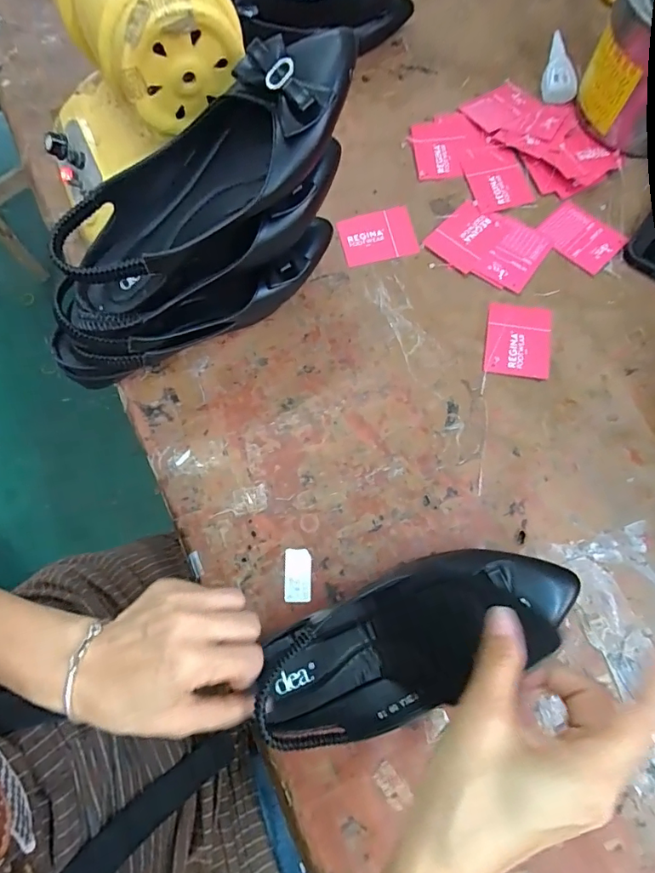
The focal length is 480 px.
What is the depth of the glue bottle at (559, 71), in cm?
51.4
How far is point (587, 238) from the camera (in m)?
0.462
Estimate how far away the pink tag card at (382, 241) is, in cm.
47.3
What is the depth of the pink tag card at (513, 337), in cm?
43.2
